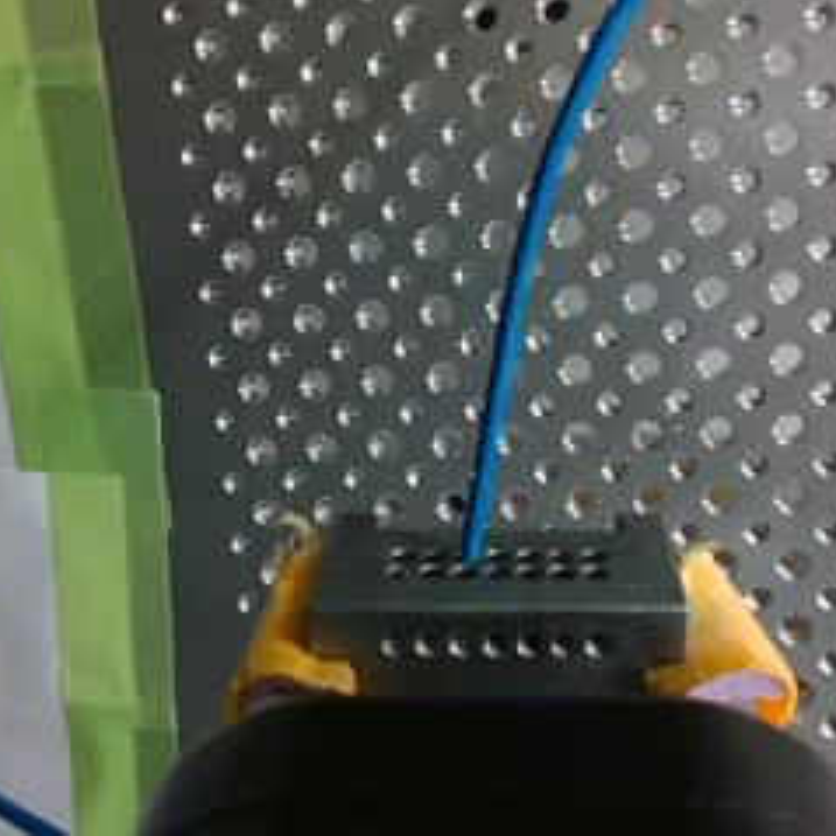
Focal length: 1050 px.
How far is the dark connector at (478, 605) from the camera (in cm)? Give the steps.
Physical size: about 4.3 cm
Edges: (313, 605), (683, 605)
Size in pixels = 683 - 313 = 370 px
Distance = focal length * physical size / size in pixels = 1050 * 4.3 / 370 = 12.2 cm
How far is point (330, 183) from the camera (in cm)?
31.0
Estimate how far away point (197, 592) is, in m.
0.344
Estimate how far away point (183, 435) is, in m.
0.334
